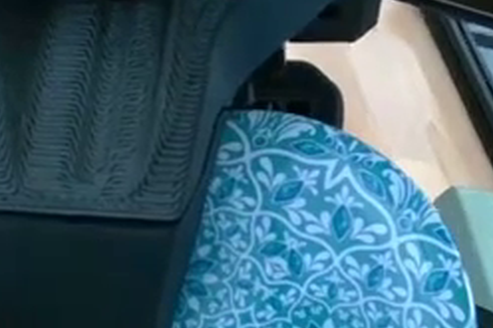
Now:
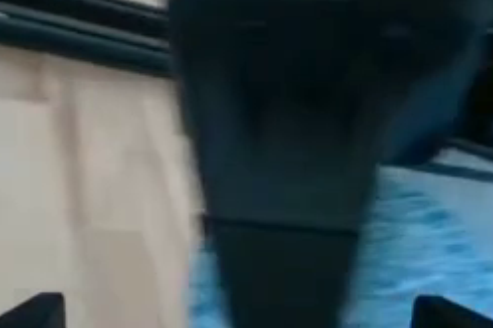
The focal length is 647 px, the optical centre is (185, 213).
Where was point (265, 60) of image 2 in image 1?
moved
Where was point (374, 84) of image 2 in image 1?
moved
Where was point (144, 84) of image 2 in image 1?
out of view
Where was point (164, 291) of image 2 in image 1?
hidden
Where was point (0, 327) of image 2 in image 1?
on the gripper
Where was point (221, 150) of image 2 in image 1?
moved
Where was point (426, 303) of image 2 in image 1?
on the gripper
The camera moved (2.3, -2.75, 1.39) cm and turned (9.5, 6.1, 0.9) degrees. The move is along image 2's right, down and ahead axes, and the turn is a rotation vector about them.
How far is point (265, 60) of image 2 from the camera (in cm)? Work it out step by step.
In image 1: it moved, so can't triangulate
Depth by eye ~ 13.0 cm
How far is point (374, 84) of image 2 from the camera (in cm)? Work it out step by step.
In image 1: it moved, so can't triangulate
Depth by eye ~ 12.7 cm
